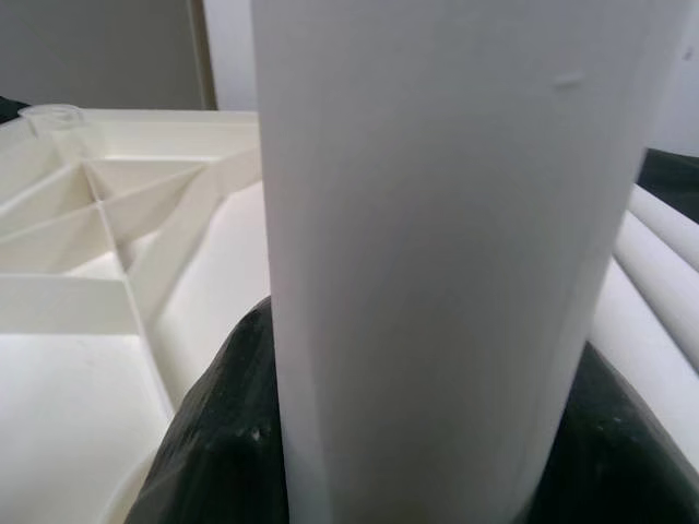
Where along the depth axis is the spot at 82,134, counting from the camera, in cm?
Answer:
The camera is 43.5 cm from the spot at 82,134.
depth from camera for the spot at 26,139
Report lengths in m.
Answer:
It's 0.418 m away.
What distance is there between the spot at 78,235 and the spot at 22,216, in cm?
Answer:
Somewhere around 6.5 cm.
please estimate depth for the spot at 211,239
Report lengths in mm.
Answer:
Maybe 303 mm.
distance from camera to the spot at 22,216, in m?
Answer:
0.311 m.
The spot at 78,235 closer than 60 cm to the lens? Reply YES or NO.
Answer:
YES
